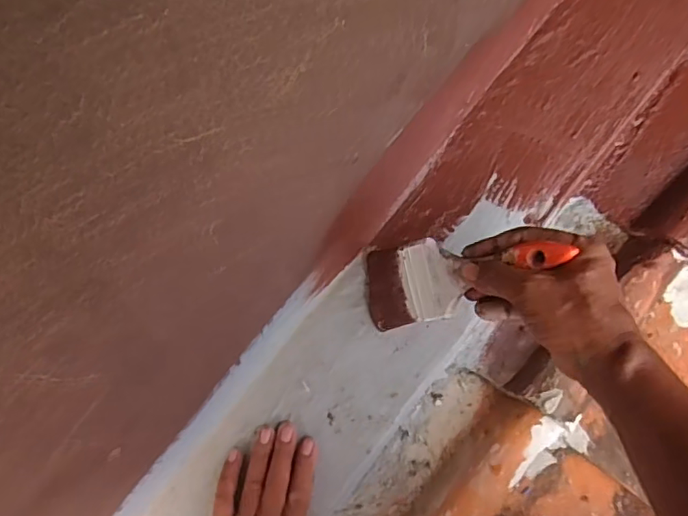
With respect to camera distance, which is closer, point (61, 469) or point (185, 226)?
point (185, 226)

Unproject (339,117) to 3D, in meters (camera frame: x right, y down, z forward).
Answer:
(-0.003, -0.085, 0.325)

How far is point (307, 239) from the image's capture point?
16.57 inches

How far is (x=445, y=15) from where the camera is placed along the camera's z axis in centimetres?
36.3

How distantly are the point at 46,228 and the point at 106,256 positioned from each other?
1.58 inches

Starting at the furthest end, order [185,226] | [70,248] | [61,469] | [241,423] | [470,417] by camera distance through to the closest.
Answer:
[470,417]
[241,423]
[61,469]
[185,226]
[70,248]

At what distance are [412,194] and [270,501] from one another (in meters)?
0.338

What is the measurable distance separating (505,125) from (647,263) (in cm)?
21.2

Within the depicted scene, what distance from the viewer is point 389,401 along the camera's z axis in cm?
54.5

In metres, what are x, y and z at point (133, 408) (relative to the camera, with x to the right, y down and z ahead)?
(-0.143, 0.102, 0.356)

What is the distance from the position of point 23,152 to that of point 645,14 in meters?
0.625

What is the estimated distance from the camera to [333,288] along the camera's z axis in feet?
1.827

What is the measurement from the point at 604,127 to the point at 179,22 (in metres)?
0.510

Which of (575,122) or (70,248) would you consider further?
(575,122)

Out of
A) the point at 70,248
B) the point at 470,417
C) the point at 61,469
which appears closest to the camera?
the point at 70,248

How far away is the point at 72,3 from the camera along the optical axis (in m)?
0.145

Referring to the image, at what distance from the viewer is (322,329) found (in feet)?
1.813

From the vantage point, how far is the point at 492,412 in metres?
0.604

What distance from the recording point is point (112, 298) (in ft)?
0.823

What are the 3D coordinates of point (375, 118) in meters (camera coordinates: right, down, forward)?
(0.022, -0.097, 0.379)

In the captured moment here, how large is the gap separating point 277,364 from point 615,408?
1.019 ft

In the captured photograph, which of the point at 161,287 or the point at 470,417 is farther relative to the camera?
the point at 470,417

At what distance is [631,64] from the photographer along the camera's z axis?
57.5cm
